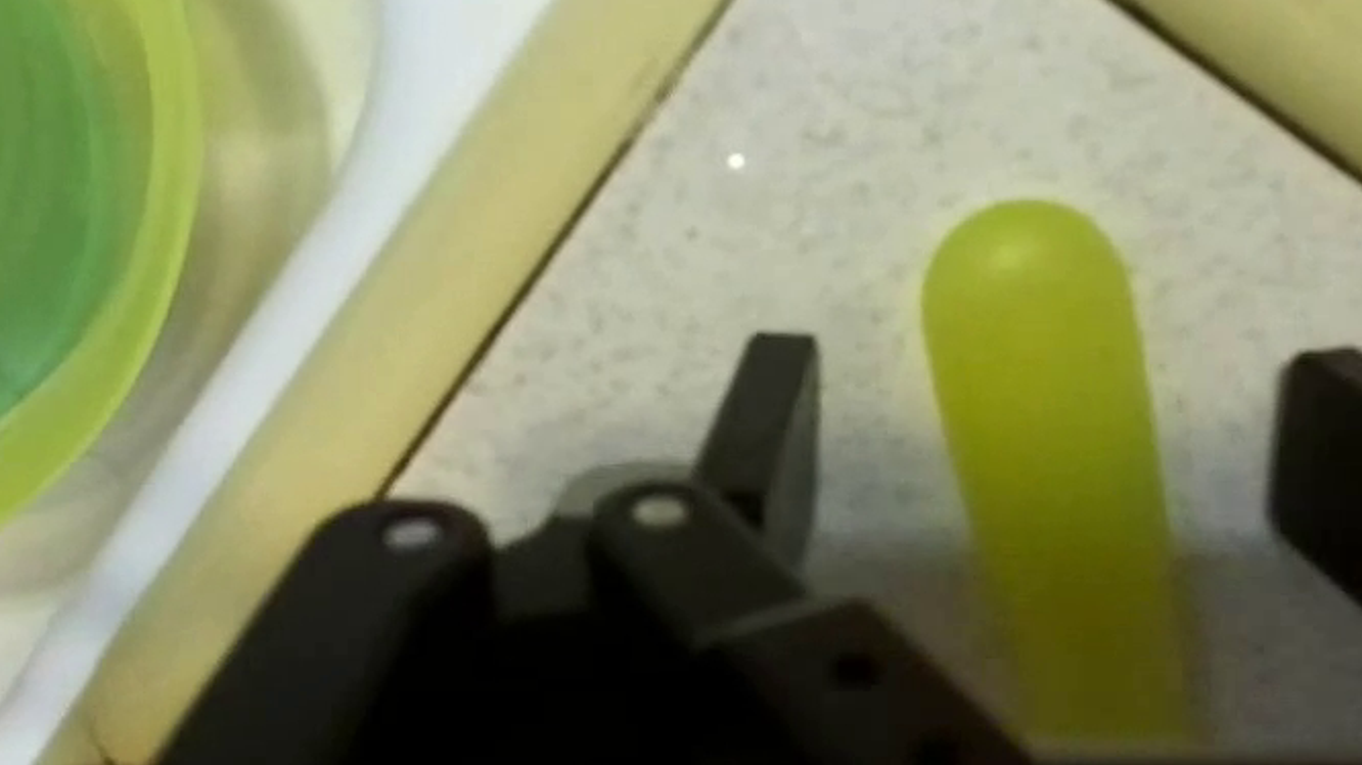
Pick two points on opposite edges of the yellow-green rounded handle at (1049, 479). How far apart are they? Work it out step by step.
True size ~ 2.1 cm
Opposite edges: (964, 496), (1157, 460)
Size in pixels = sqrt((1157 - 964)**2 + (496 - 460)**2) = 196 px
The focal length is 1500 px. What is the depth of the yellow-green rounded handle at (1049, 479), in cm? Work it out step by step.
Depth = focal length * true size / size in pixels = 1500 * 2.1 / 196 = 16.1 cm
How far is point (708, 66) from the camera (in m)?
0.162
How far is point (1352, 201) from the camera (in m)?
0.159
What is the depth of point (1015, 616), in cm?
16.5
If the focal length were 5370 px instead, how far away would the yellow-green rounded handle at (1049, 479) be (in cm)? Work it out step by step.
Depth = focal length * true size / size in pixels = 5370 * 2.1 / 196 = 57.5 cm
